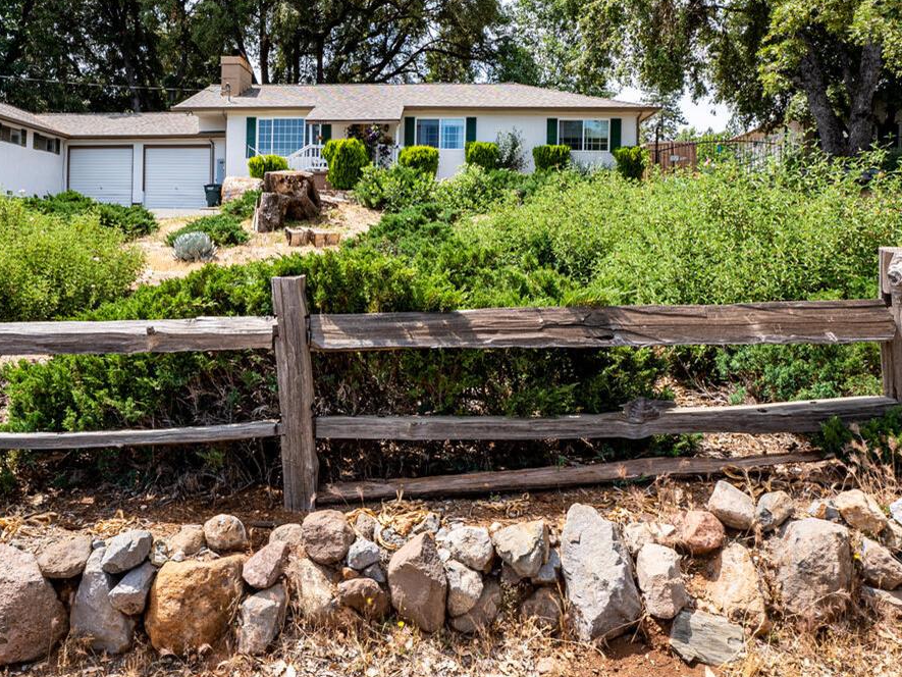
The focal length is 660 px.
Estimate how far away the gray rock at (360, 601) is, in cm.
279.3
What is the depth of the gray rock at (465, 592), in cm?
279.1
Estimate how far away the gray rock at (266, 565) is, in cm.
280.1
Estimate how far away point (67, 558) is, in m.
2.801
